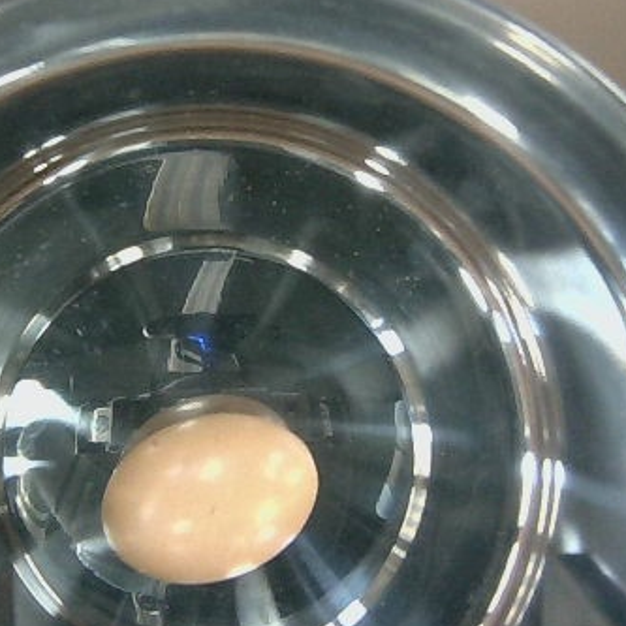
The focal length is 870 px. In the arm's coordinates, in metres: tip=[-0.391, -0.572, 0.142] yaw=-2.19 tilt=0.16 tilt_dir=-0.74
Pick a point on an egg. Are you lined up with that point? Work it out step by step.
Egg: pixel (207, 489)
Spot straight below the gripper: (246, 495)
Error right in the image ≈ -0.011 m
Error up in the image ≈ 0.002 m
Image right, in the arm's axes = (cos(yaw), sin(yaw)) = (cos(-2.19), sin(-2.19)) = (-0.580, -0.814)
Image up, in the arm's axes = (-sin(yaw), cos(yaw)) = (0.814, -0.580)
Move = error right × image right + error up × image up = -0.011 × (-0.580, -0.814) + 0.002 × (0.814, -0.580) = (0.008, 0.008) m
Target = tip + move = (-0.391, -0.572) + (0.008, 0.008) = (-0.383, -0.564) m
Distance to move = √(0.008² + 0.008²) = 0.011 m
Lined up (within 0.02 m)? 0.011 < 0.02, so yes
